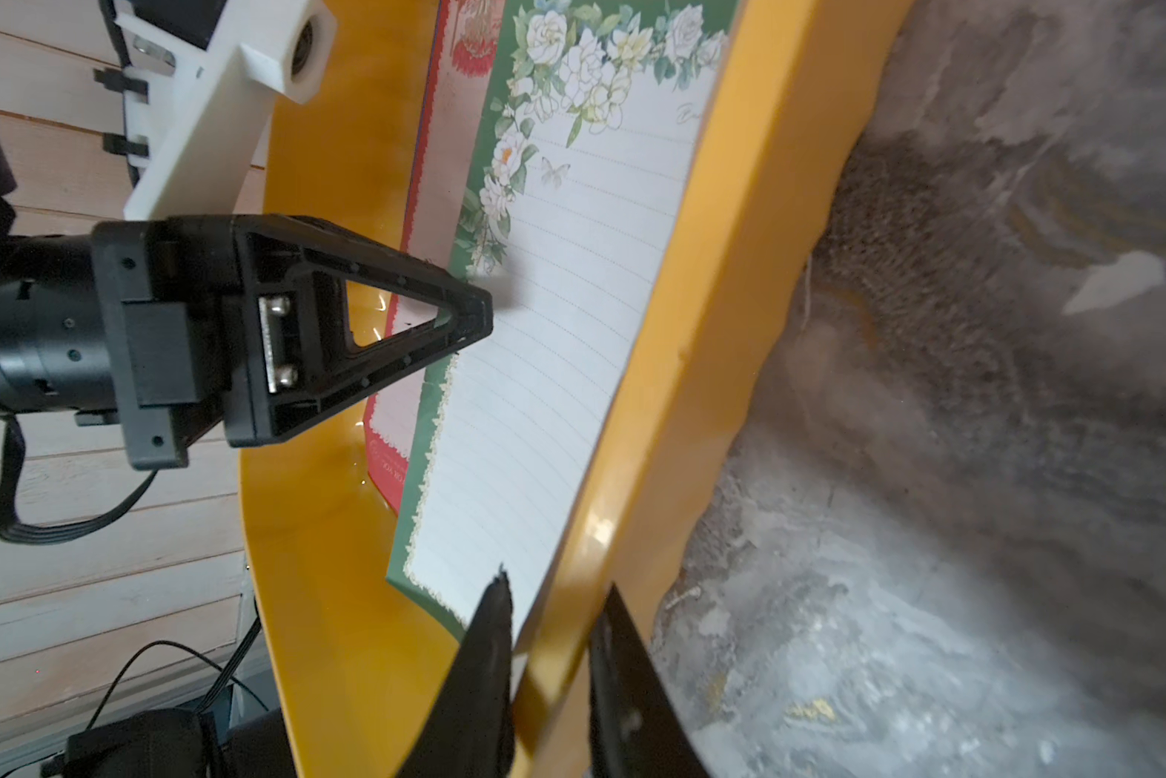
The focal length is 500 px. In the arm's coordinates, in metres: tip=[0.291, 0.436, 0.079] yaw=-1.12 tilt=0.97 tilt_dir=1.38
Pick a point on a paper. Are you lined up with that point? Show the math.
Paper: pixel (608, 65)
Where the gripper would land, going straight down: (725, 538)
Gap right in the image ≈ -0.027 m
Gap up in the image ≈ 0.126 m
Image right, in the arm's axes = (cos(yaw), sin(yaw)) = (cos(-1.12), sin(-1.12)) = (0.436, -0.900)
Image up, in the arm's axes = (-sin(yaw), cos(yaw)) = (0.900, 0.436)
Move = gap right · image right + gap up · image up = -0.027 · (0.436, -0.900) + 0.126 · (0.900, 0.436) = (0.102, 0.079) m
New position = tip + move = (0.291, 0.436) + (0.102, 0.079) = (0.393, 0.515) m
Length of the move = √(0.102² + 0.079²) = 0.129 m
Lined up (within 0.02 m)? 0.129 ≥ 0.02, so no
